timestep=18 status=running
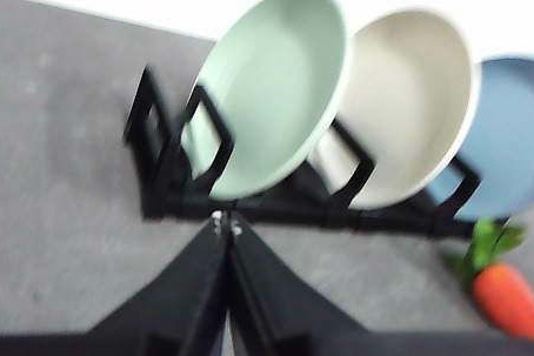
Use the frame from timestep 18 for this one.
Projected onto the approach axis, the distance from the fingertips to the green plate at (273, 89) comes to thirty-five centimetres.
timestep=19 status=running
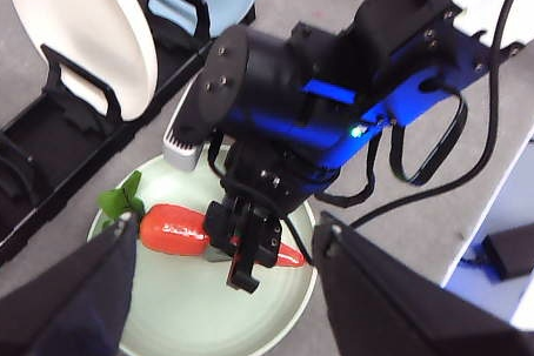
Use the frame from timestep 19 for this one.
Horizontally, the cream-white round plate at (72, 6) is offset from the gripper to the left.
